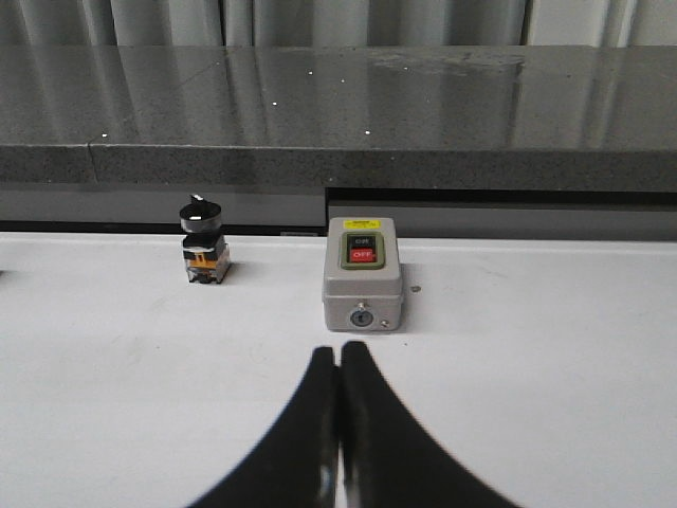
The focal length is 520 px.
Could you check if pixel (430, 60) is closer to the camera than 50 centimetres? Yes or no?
no
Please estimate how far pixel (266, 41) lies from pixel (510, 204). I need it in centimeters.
72.3
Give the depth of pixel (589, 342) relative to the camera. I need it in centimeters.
38.3
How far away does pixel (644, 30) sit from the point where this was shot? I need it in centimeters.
97.1
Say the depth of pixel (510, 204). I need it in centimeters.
50.6
